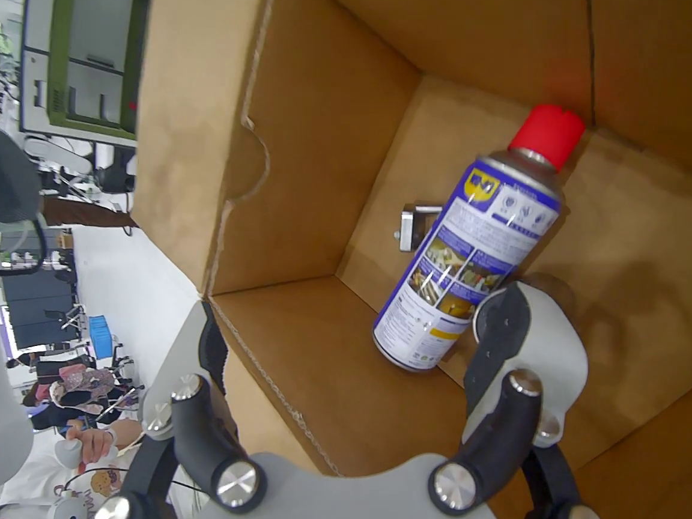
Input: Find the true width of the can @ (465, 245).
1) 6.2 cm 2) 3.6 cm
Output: 1
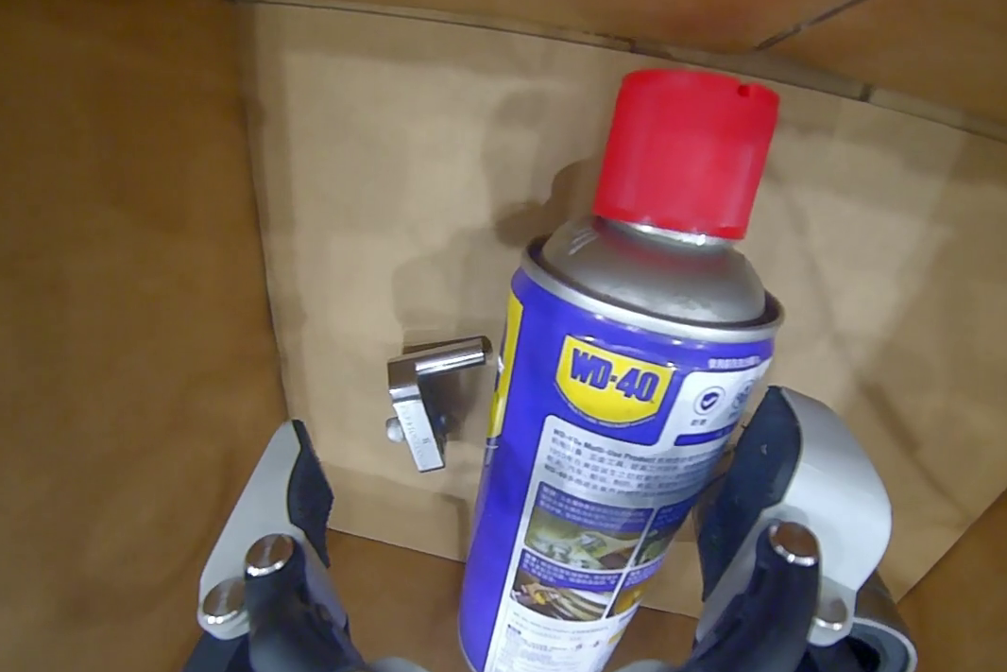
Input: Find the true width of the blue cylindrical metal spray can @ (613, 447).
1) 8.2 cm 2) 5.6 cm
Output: 2
